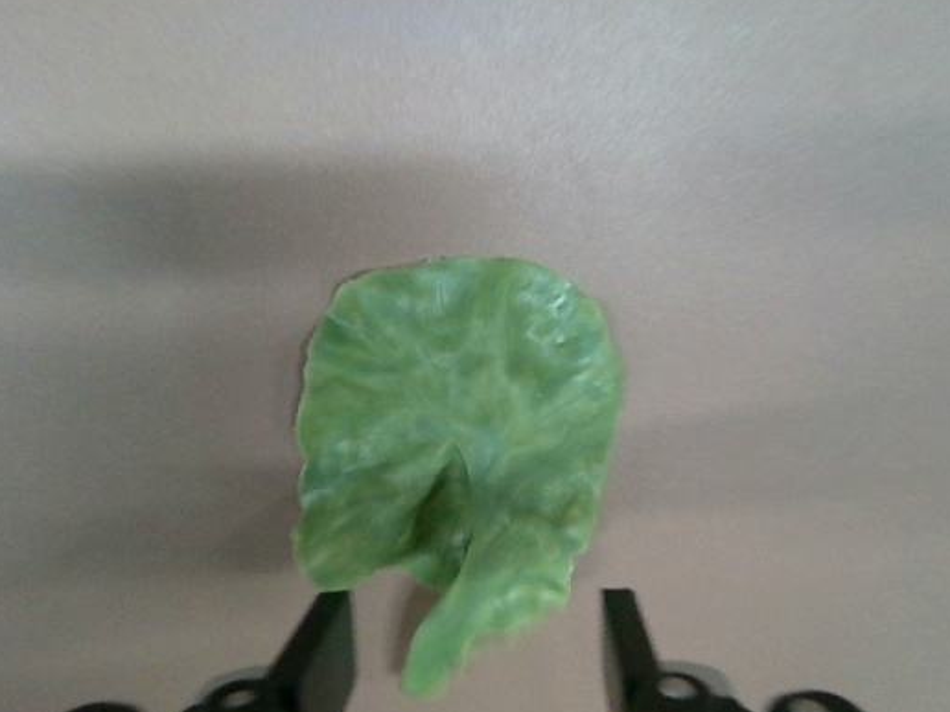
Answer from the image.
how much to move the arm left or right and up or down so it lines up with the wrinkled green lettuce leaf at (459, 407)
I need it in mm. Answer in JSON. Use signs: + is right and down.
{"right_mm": -6, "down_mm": -43}
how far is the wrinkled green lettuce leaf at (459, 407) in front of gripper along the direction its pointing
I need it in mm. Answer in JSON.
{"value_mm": 36}
